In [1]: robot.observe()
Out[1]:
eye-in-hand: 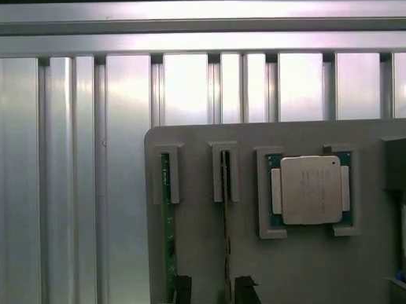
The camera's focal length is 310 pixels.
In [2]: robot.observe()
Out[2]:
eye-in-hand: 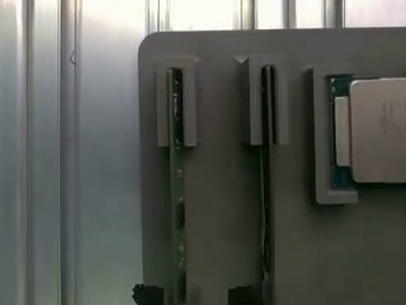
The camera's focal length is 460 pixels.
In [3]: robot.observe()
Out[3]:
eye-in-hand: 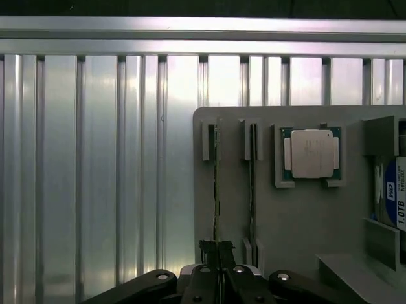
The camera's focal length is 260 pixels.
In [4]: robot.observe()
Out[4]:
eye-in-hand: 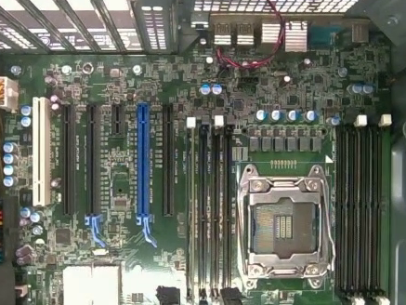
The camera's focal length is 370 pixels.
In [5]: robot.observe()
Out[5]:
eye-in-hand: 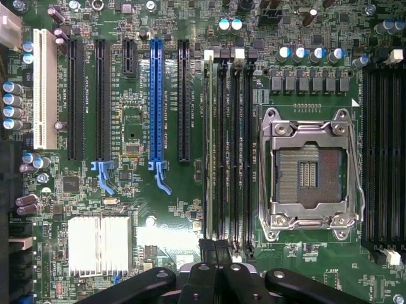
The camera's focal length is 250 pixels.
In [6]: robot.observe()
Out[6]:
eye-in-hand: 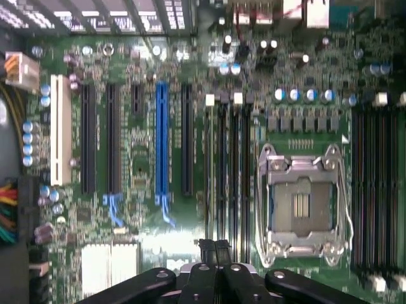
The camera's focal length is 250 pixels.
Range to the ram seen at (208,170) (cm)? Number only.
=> 21.0
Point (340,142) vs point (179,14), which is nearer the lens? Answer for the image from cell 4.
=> point (179,14)
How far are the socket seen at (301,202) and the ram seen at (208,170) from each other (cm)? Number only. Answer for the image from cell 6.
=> 8.2
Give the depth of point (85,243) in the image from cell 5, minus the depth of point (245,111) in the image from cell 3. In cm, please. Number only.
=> -5.8
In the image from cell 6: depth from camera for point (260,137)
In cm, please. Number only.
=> 21.1
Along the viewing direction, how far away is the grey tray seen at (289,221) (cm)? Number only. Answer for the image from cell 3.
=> 23.8
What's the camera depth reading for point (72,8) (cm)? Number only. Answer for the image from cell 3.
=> 111.6
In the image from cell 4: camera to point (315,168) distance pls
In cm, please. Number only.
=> 31.2
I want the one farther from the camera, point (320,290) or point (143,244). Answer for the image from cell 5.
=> point (143,244)
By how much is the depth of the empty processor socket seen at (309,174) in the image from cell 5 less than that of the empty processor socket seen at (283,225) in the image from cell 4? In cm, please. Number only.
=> 11.4
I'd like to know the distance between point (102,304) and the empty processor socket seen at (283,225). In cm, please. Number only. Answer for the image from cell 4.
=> 16.2
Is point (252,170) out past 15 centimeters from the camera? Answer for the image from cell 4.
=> yes
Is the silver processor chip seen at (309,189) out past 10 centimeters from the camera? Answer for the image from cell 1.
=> yes
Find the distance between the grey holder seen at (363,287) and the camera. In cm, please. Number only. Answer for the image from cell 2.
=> 21.0
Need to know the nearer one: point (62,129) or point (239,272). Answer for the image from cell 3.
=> point (239,272)
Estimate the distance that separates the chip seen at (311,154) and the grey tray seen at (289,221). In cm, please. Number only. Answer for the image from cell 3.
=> 6.7
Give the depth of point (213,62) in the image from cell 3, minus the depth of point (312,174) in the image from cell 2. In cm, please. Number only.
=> 4.7
